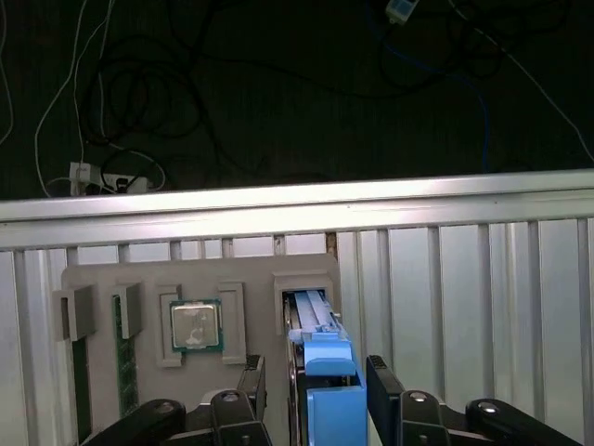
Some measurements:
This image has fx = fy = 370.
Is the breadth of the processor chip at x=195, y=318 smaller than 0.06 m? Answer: yes
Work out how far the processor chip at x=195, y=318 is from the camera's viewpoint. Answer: Maybe 0.263 m.
